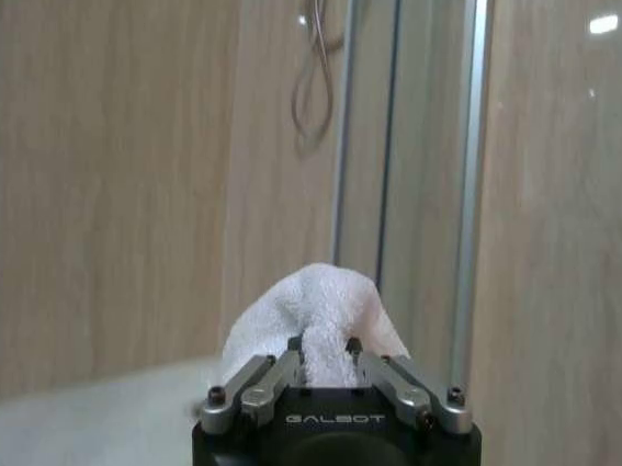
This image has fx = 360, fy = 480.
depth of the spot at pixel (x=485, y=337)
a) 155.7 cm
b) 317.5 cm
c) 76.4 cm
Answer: c
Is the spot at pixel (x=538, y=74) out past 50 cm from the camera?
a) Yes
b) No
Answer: a
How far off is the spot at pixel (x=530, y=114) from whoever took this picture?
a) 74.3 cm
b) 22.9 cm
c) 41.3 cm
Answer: a
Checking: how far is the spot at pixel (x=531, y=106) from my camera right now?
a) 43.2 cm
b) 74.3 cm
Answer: b
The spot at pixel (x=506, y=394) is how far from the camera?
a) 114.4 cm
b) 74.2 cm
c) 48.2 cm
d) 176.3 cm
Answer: b
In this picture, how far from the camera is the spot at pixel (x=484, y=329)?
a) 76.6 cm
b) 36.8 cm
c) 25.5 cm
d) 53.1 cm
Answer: a
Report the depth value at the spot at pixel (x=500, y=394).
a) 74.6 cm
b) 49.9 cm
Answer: a
